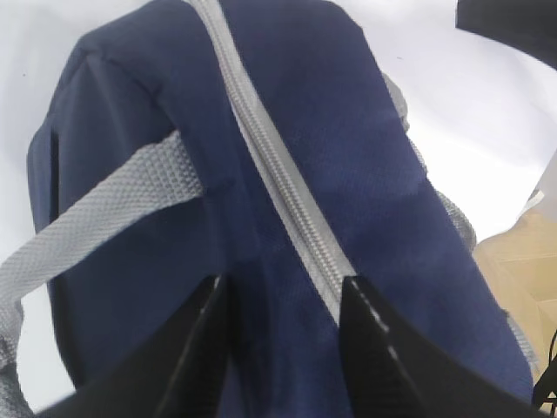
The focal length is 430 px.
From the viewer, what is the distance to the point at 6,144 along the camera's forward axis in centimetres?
28.0

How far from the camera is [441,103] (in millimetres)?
441

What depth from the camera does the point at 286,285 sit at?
0.375ft

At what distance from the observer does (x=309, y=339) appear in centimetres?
11.5

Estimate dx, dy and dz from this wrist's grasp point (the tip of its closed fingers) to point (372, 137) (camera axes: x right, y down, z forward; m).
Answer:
(0.025, -0.049, 0.006)

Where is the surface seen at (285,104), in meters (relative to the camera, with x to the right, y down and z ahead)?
(0.002, -0.025, 0.119)

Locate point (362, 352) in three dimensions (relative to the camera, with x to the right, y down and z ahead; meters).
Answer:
(0.019, 0.035, 0.096)

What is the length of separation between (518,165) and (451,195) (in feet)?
0.333

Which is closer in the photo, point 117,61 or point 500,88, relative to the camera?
point 117,61

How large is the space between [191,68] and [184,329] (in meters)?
0.066

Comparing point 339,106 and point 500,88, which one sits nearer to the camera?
point 339,106

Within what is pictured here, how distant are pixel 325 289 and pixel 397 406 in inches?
1.79

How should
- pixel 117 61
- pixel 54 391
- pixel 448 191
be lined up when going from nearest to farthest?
1. pixel 117 61
2. pixel 54 391
3. pixel 448 191

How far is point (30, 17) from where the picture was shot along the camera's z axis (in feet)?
0.958

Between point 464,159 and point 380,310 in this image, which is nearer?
point 380,310

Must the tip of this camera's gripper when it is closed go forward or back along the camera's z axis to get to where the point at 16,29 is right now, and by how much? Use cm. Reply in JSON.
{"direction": "forward", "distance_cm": 16.8}

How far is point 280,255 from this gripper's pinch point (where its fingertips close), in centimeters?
1.7

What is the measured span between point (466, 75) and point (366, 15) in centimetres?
13.1

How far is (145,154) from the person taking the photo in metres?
0.111

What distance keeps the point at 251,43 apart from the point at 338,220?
0.180ft

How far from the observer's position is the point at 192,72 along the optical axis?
11.3 centimetres

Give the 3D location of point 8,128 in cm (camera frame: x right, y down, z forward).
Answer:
(-17.6, -4.3, 28.1)

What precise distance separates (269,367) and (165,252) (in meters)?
0.044

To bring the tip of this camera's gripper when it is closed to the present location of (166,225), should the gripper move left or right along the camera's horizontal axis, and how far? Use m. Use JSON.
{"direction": "left", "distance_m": 0.035}

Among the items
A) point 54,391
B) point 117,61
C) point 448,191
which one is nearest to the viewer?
point 117,61

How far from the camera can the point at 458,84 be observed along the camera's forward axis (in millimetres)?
453

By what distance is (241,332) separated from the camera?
4.52 inches
